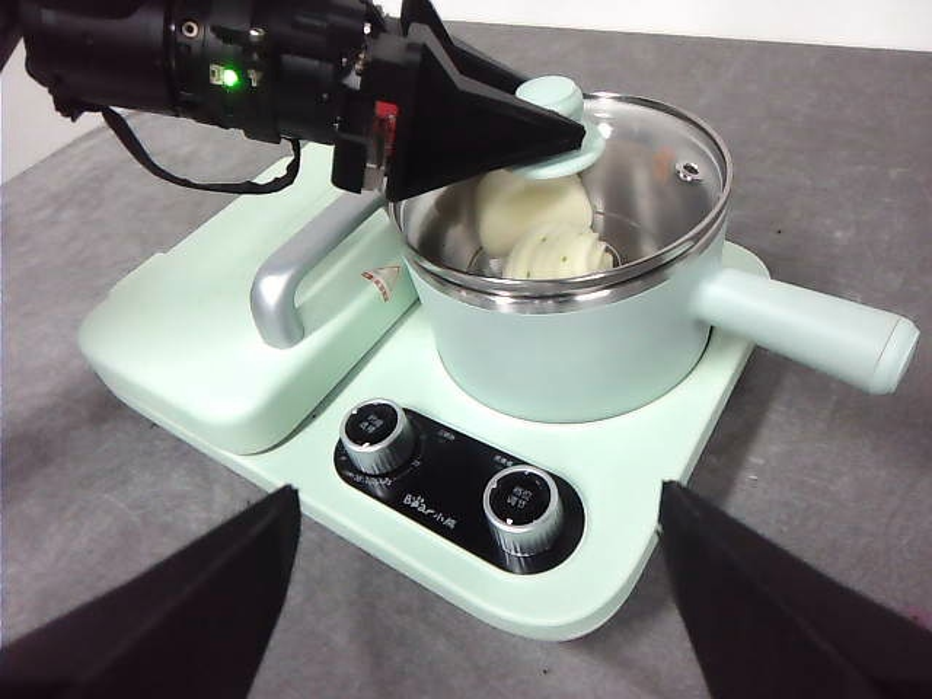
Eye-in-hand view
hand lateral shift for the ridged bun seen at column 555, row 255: Right 37 mm.
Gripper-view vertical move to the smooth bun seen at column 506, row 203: Up.
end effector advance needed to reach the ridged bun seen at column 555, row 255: 209 mm.
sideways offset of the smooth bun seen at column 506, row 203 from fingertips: Right 14 mm.
